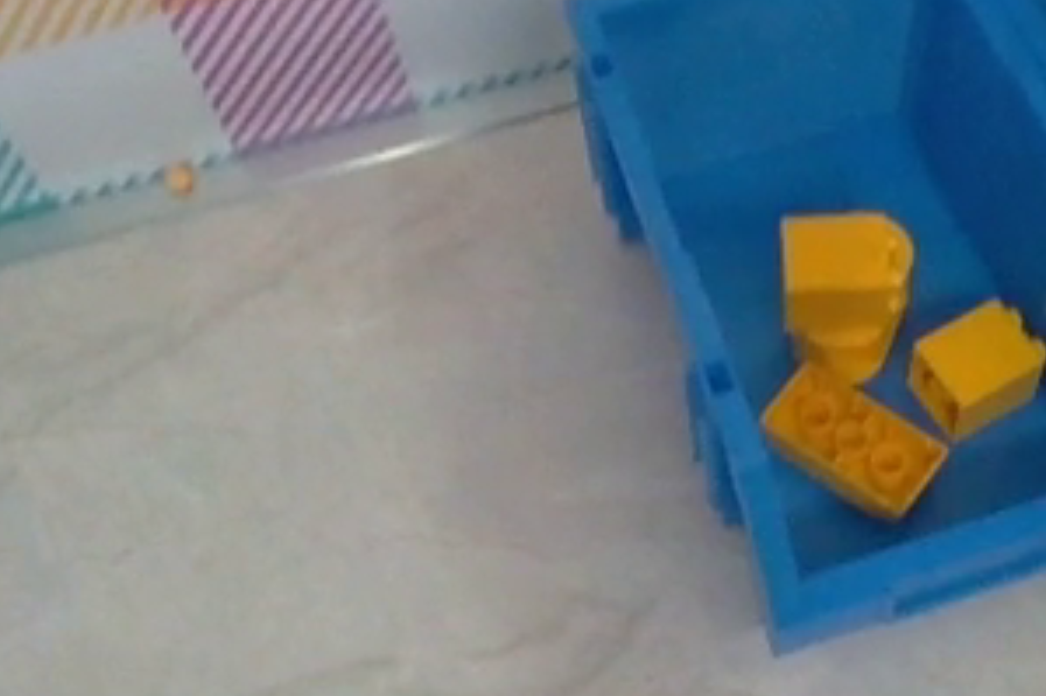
If the gripper fingers can only open to 1.5 centimeters, is the yellow brick at (823, 424) narrow enough to fit between them?
No
The blue tray at (956, 64) doesn't move. Which direction in the frame, up or down, does the yellow brick at (823, 424) have to travel to reach it?
Up
For the yellow brick at (823, 424) to end up horizontally centred in the image, which way sideways does it need to move?
Left
